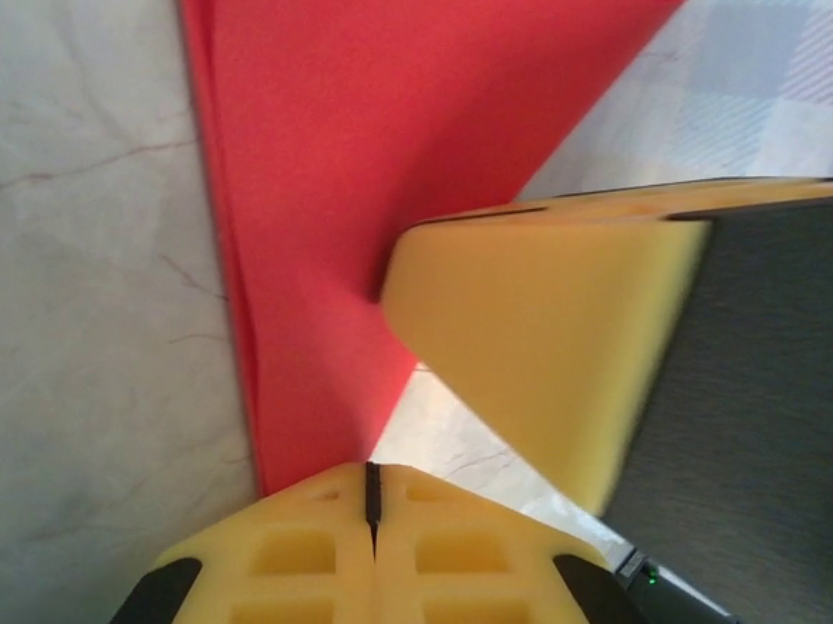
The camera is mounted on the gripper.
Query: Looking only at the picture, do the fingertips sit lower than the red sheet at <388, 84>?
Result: Yes.
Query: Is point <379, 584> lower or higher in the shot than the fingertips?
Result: In the shot, point <379, 584> appears lower than the fingertips.
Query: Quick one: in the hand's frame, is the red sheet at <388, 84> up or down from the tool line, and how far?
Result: It's 6.4 centimetres up in the gripper's frame.
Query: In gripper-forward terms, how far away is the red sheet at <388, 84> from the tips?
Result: It's 0.8 centimetres.
